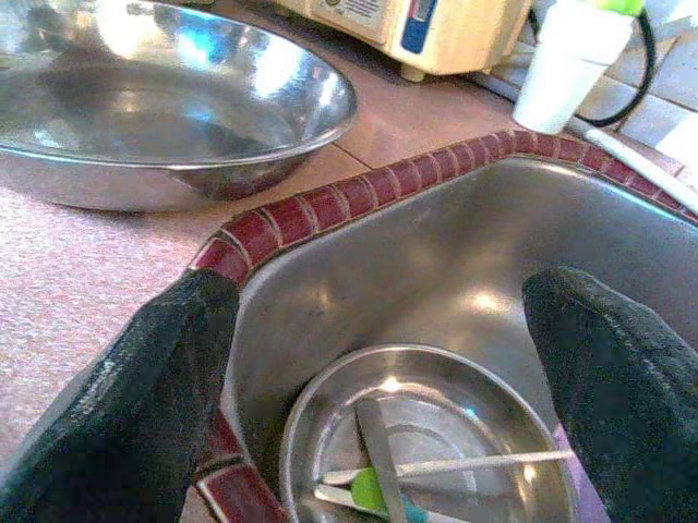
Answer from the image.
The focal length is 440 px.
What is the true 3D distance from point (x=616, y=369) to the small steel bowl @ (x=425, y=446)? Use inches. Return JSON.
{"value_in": 8.4}
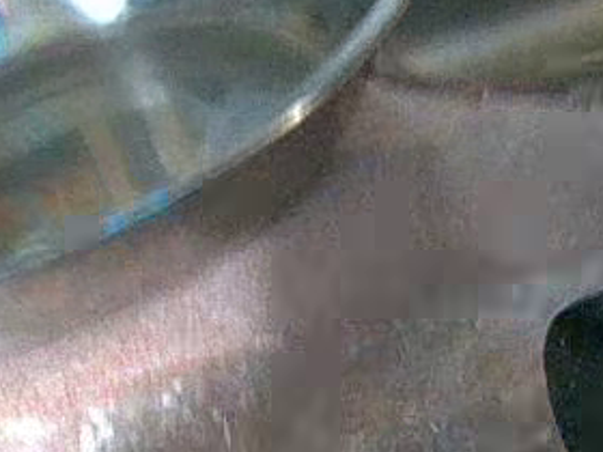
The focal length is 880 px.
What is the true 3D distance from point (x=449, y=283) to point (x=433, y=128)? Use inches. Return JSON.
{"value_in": 1.9}
